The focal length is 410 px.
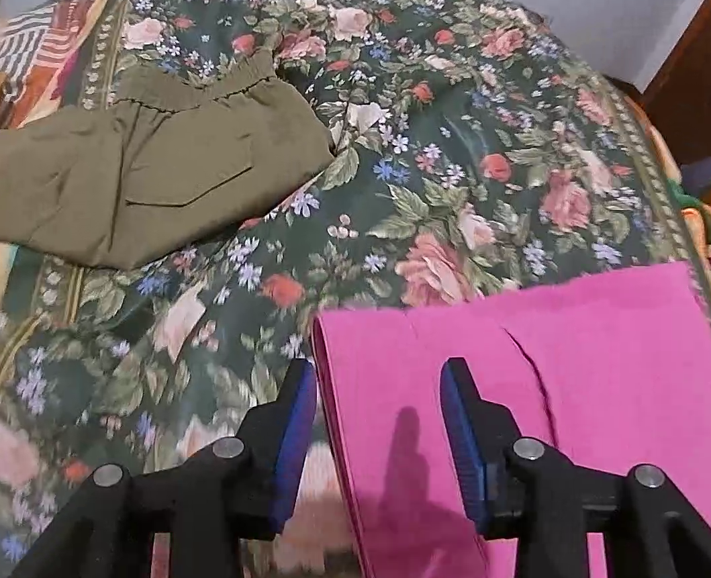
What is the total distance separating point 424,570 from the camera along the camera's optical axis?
4.96 inches

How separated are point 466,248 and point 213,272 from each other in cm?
16.7

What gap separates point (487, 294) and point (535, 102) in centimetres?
25.7

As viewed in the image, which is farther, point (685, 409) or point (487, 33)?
point (487, 33)

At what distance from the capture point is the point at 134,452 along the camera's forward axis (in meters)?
0.21

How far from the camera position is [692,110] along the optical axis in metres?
1.45

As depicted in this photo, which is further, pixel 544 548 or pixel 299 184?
pixel 299 184

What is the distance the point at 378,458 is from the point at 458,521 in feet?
0.14

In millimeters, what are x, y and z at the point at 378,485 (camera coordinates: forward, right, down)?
(145, 8, 75)

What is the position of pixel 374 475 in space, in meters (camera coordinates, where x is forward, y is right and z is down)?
(0.147, 0.007, 0.072)

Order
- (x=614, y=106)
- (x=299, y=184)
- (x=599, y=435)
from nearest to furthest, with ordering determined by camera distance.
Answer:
(x=599, y=435)
(x=299, y=184)
(x=614, y=106)

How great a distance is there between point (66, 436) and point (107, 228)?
0.536ft

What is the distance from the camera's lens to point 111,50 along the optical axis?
1.168 ft

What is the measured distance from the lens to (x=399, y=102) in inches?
11.34

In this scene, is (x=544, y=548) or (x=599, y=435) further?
(x=599, y=435)

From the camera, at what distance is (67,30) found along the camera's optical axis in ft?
1.65

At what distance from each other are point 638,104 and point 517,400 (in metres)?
2.48

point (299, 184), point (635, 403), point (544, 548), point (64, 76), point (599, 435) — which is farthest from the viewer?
point (64, 76)

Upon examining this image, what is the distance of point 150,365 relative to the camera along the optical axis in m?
0.23

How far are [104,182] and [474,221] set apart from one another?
30.7 centimetres

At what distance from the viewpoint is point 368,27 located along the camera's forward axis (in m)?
0.44

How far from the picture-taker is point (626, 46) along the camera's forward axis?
154.8 cm

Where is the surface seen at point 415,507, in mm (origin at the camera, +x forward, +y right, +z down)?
(141, 22, 84)
